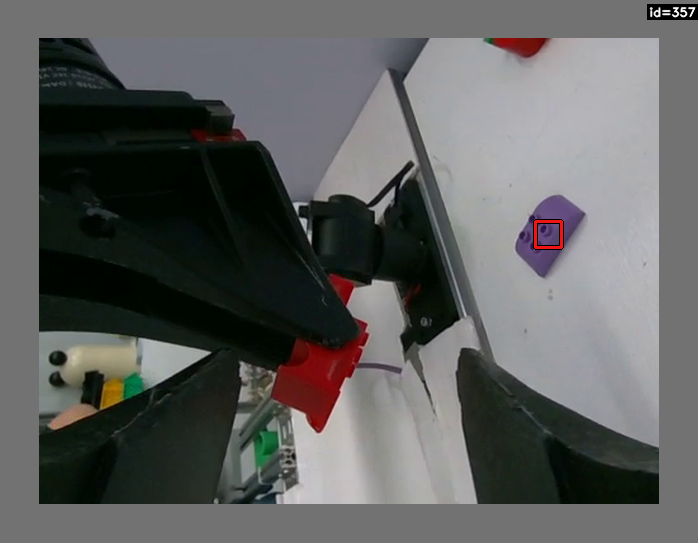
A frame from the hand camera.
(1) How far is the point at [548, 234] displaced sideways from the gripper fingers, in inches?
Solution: right 5.9 inches
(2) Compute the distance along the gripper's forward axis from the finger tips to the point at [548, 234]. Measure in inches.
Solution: 8.3 inches
